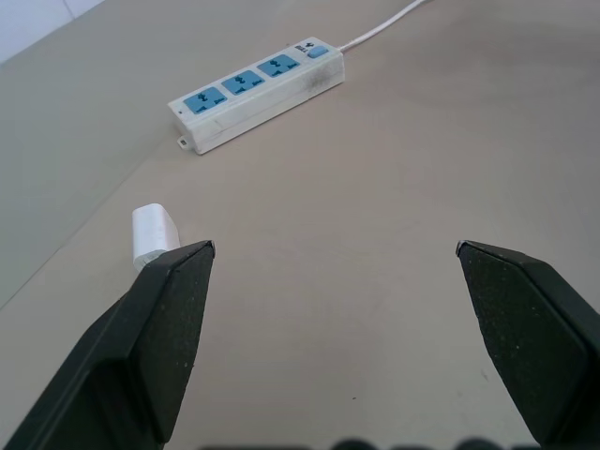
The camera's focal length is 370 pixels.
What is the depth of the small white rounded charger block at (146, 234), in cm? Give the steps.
True span: about 3.3 cm
Edges: (132, 243), (172, 219)
Span in pixels = sqrt((172 - 132)^2 + (243 - 219)^2) = 47 px
Depth = focal length * true span / span in pixels = 370 * 3.3 / 47 = 26.0 cm
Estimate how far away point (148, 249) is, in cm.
23.0
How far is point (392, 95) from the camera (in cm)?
35.4
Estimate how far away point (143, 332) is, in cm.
6.0
